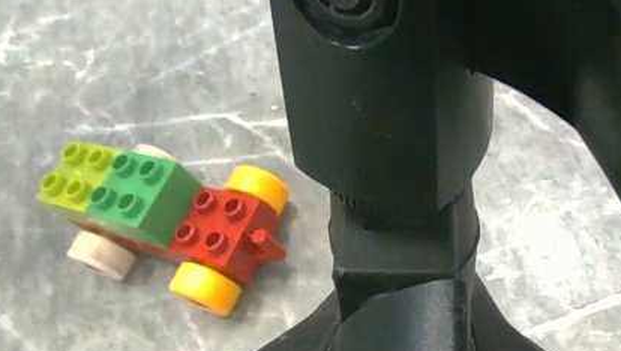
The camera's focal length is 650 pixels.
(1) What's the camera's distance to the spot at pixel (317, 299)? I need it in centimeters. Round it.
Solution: 28 centimetres
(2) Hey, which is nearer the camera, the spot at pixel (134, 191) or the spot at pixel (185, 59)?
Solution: The spot at pixel (134, 191)
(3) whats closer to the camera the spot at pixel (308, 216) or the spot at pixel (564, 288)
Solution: The spot at pixel (564, 288)
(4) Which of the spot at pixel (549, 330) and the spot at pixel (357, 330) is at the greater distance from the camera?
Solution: The spot at pixel (549, 330)
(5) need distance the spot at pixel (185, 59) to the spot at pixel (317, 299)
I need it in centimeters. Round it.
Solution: 19 centimetres
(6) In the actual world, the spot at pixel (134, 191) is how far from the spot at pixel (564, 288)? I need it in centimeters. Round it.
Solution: 18 centimetres
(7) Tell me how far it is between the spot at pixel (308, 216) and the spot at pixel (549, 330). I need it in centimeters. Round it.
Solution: 12 centimetres
